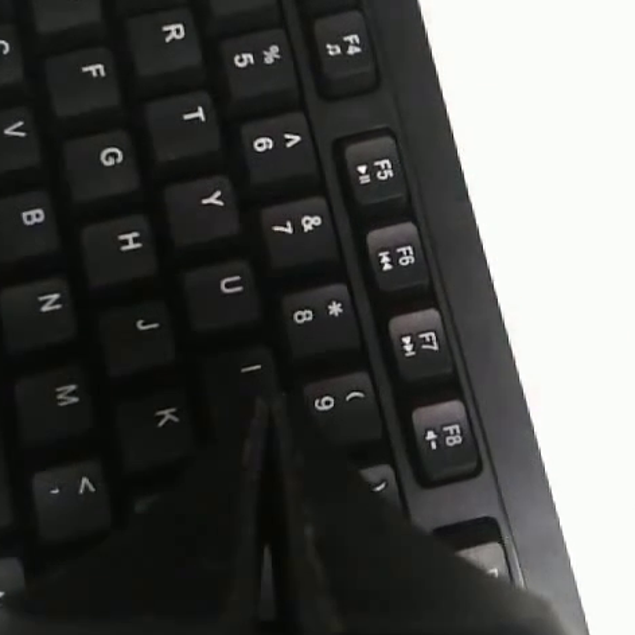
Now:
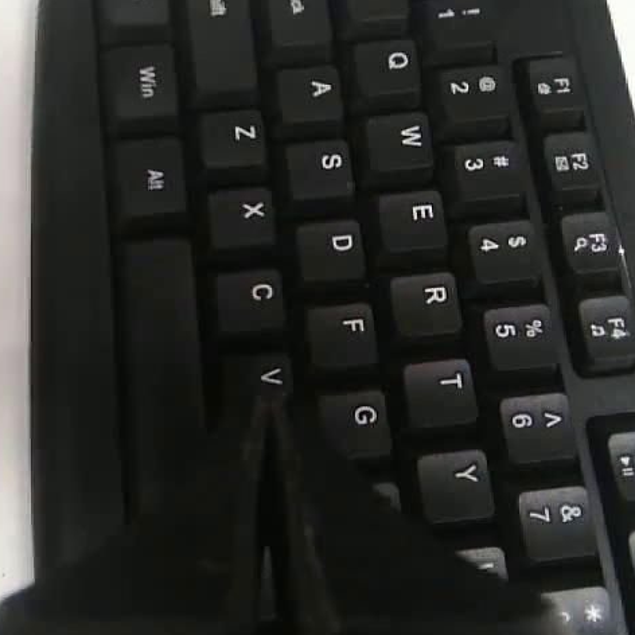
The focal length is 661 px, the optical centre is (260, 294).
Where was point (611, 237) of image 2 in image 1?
out of view
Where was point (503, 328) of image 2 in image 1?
[242, 58]
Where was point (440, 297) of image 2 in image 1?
[179, 35]
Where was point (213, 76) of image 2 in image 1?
out of view
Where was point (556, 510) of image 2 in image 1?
[297, 221]
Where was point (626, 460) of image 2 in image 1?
[363, 168]
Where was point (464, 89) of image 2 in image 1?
out of view
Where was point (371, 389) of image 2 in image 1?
[117, 131]
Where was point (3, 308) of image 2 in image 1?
out of view
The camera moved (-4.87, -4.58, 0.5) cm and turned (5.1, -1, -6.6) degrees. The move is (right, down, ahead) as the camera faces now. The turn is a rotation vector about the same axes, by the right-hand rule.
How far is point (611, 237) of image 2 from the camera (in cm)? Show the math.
Same point in image 1: out of view, so can't triangulate
Depth by eye ≈ 14.8 cm
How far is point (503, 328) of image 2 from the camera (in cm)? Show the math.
Same point in image 1: (242, 58)
Lens distortion: small
Corrected for the turn = (242, 58) rotated by (-5.1, 1, 6.6) degrees = (277, 123)
Disparity in x = 277 - 503 = -226 px
Pixels from centre = 277 - 260 = 17 px
Depth = (focal length × move right - pixels from centre × move ahead) / disparity = (661 × (-4.87) - 17 × 0.5) / (-226) = (-3219.07 - 8.5) / (-226) = -3227.57 / (-226) = 14.3 cm
